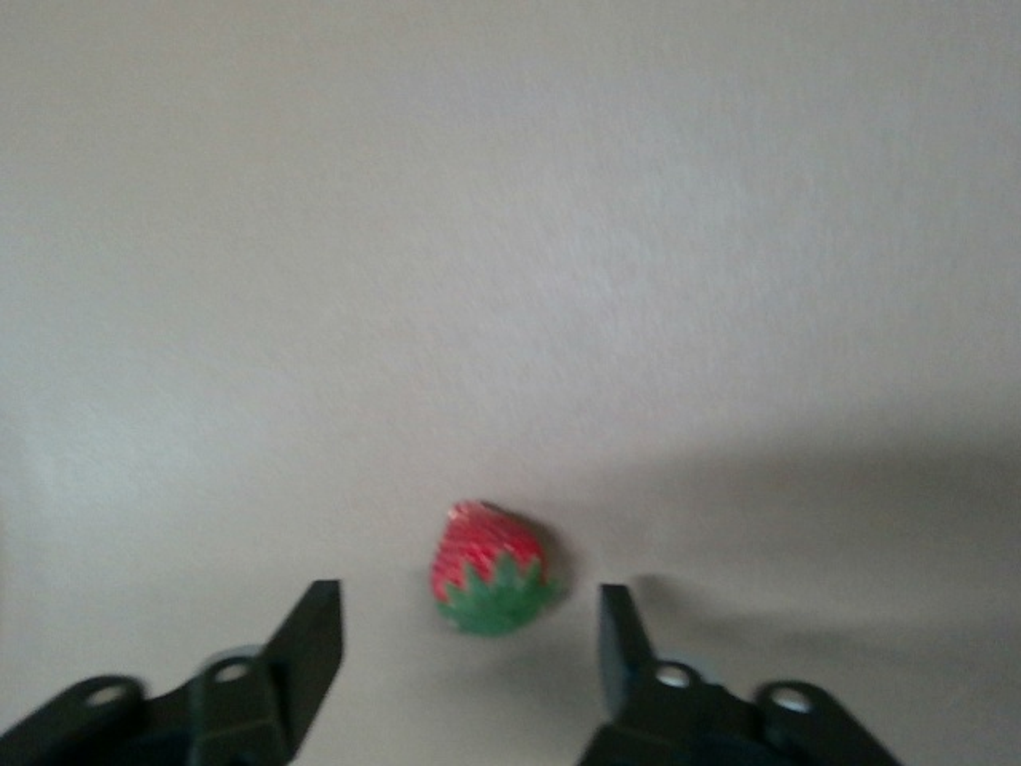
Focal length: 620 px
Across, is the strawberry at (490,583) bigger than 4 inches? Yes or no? No
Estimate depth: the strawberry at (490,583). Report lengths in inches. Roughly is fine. ~7 inches
